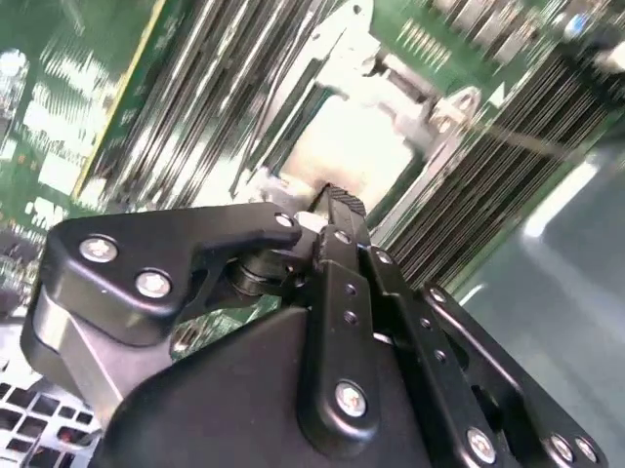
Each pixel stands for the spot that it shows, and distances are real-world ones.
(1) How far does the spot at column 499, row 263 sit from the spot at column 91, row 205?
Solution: 19.0cm.
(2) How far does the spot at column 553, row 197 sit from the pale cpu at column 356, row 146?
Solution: 10.0cm.
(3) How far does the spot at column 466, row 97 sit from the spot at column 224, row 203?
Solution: 11.0cm.
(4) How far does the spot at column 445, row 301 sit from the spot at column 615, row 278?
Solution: 7.1cm.
